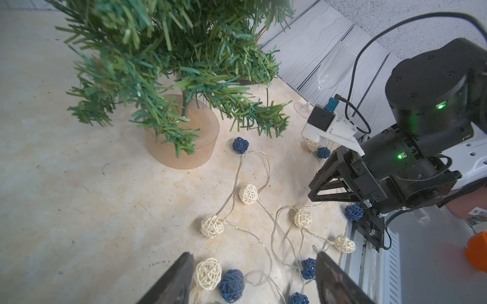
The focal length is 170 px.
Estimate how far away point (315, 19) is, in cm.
55.4
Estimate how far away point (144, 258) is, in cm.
19.0
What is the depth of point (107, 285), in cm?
16.7
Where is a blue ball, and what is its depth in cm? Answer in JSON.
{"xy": [232, 285], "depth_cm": 19.3}
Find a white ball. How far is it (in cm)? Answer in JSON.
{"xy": [247, 193], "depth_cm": 26.4}
